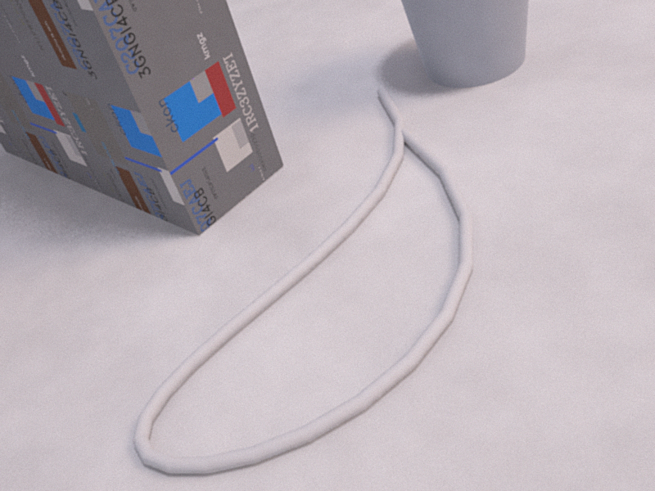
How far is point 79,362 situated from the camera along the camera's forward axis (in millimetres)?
281

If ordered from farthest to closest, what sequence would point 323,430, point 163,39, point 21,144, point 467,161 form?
point 21,144, point 467,161, point 163,39, point 323,430

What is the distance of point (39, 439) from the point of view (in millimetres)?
256

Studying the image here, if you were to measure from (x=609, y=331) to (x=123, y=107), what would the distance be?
0.650 feet

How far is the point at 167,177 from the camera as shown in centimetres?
30.8

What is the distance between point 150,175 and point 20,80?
91mm

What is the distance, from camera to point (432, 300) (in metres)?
0.259

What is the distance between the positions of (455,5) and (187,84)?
12.6 cm

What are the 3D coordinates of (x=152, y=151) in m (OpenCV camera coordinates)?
(-0.071, -0.038, 0.301)

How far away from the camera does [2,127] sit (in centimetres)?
41.5

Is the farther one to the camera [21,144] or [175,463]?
[21,144]

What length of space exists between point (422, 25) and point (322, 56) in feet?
0.316

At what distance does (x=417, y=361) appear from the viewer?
0.776ft

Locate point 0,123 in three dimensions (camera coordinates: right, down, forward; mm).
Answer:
(-183, -68, 414)

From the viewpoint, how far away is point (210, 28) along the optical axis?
0.298 m

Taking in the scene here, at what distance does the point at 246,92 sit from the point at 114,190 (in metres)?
0.088

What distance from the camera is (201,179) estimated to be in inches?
12.48

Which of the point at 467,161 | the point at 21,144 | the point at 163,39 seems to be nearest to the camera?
the point at 163,39

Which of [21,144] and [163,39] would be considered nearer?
[163,39]

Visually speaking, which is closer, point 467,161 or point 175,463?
point 175,463

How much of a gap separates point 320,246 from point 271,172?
70 millimetres

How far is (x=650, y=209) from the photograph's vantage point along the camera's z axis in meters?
0.267

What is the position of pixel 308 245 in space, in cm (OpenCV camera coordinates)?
(-0.8, 0.0, 30.1)
